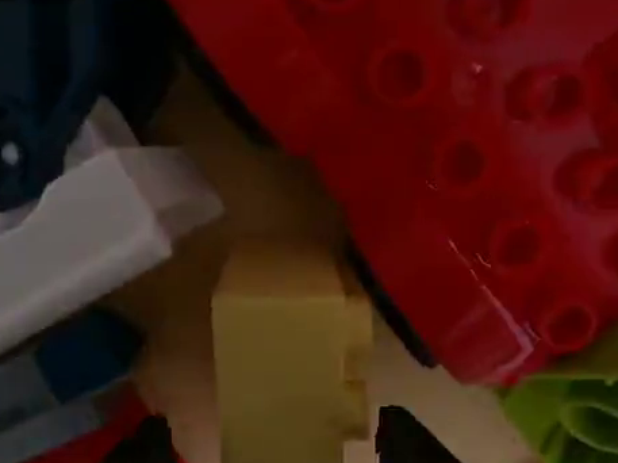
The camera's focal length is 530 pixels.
horizontal and vertical TCP correction for the white bar at 8,270: 0.04 m left and 0.04 m up.
